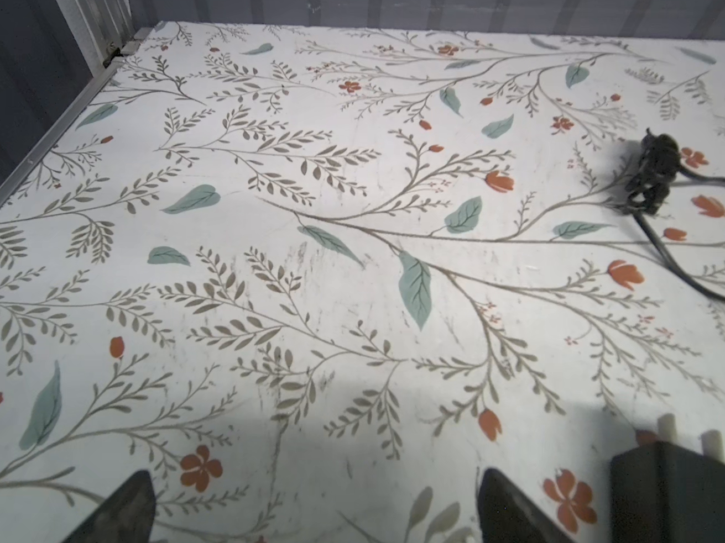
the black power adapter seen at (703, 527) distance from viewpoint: 111 mm
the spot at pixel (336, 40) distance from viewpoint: 318 mm
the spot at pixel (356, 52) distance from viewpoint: 307 mm
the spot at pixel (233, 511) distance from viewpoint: 121 mm
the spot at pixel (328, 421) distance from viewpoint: 141 mm
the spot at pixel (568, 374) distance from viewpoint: 161 mm
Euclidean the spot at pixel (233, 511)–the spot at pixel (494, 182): 200 mm
